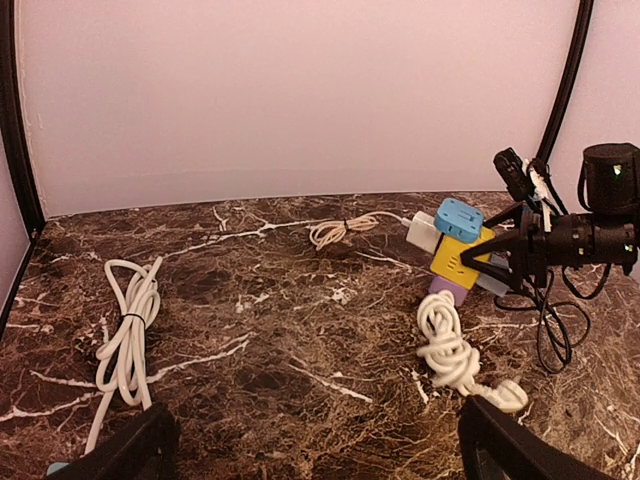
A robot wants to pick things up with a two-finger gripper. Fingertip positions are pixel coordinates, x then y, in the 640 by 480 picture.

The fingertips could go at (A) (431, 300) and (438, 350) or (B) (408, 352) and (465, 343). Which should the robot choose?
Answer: B

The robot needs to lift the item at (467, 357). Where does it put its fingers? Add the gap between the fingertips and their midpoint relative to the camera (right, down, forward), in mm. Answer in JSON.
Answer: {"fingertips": [[406, 307], [462, 334]], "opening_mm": 72, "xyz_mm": [138, 89, 364]}

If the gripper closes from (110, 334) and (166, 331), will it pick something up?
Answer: Yes

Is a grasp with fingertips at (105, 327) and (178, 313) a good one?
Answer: Yes

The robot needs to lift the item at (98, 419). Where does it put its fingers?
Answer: [[110, 333], [164, 336]]

